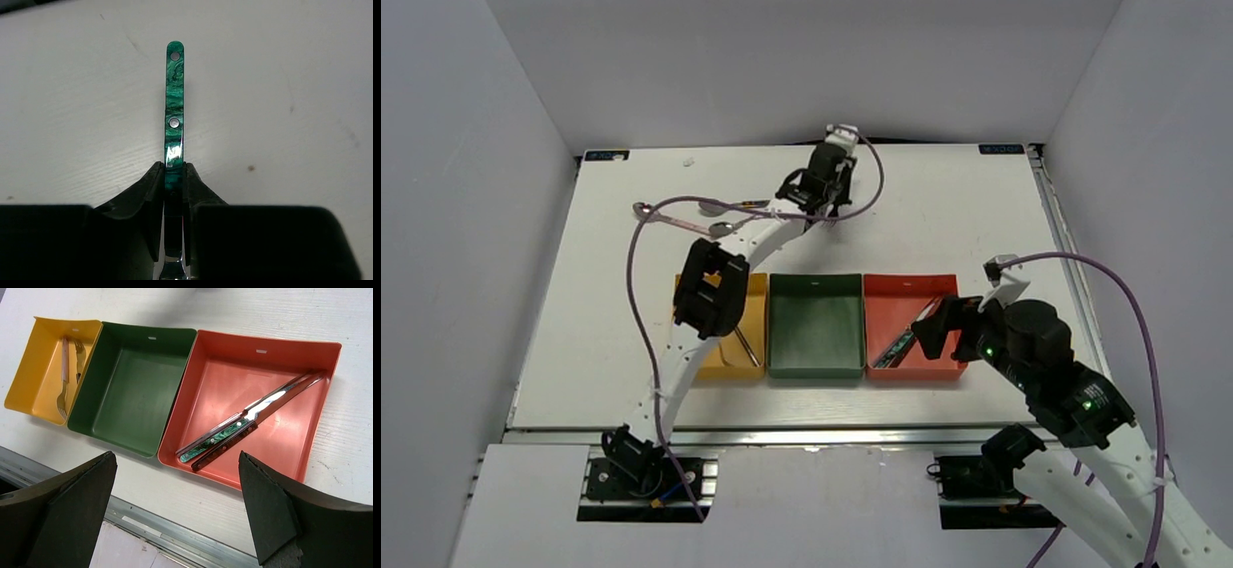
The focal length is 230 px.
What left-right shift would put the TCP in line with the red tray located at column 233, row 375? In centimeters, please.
Right: 7.9 cm
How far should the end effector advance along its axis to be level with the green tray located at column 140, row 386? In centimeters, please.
24.7 cm
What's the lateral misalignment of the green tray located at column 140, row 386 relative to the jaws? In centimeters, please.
Left: 8.1 cm
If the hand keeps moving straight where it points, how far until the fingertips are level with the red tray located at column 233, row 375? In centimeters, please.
21.7 cm
